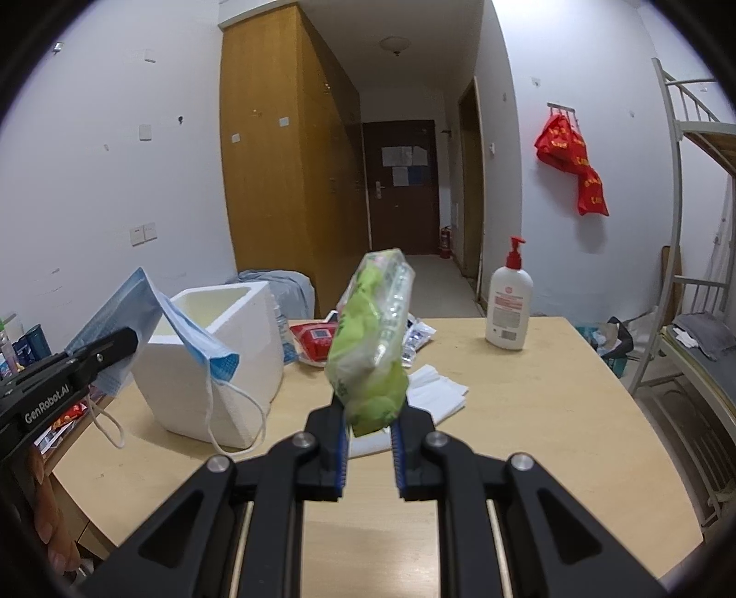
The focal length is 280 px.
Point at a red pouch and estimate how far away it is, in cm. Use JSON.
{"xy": [315, 337], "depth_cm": 45.1}
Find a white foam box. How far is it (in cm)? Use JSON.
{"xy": [238, 314], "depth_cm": 31.1}
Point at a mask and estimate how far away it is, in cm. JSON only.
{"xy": [136, 306], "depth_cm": 14.7}
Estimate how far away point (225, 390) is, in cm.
27.2
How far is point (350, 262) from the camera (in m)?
2.85
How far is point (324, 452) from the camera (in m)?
0.07
